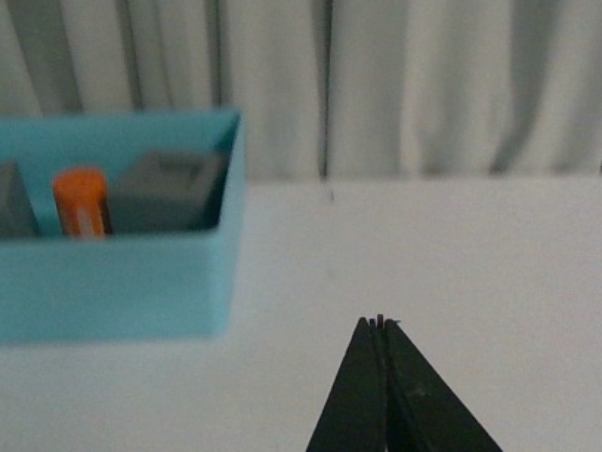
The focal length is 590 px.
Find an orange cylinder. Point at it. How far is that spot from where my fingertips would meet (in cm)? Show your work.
Where the fingertips would meet: at (351, 330), depth ≈ 10.0 cm
Orange cylinder: at (79, 190), depth ≈ 51.3 cm
Ahead = object depth - fingertip depth = 51.3 - 10.0 = 41.3 cm
Right of the fingertips ≈ -20.5 cm
Down from the fingertips ≈ -2.9 cm
Straight-line distance = sqrt(ahead^2 + right^2 + down^2) = sqrt(41.3^2 + (-20.5)^2 + (-2.9)^2) = 46.2 cm
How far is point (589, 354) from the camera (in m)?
0.45
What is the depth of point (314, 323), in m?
0.49
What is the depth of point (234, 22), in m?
0.58
